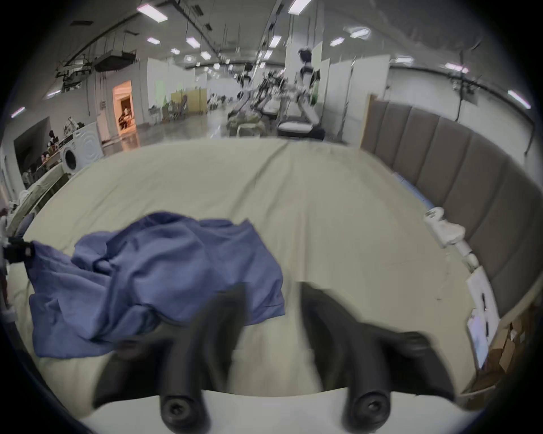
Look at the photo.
For the point at (361, 298) and the point at (363, 89), which is farther from the camera? the point at (363, 89)
Give the depth of the point at (306, 101) relative to the camera. Approximately 6.2 ft.
distance the point at (345, 127) and the point at (361, 298) 10.8 ft or so.
From the camera, how far is the point at (269, 121)? Its depth is about 13.4 ft.
Find the depth of the point at (345, 127). About 8.5 ft.
Taking depth into account, what's the distance between the point at (379, 301) and the point at (363, 89)? Close to 10.1 ft.
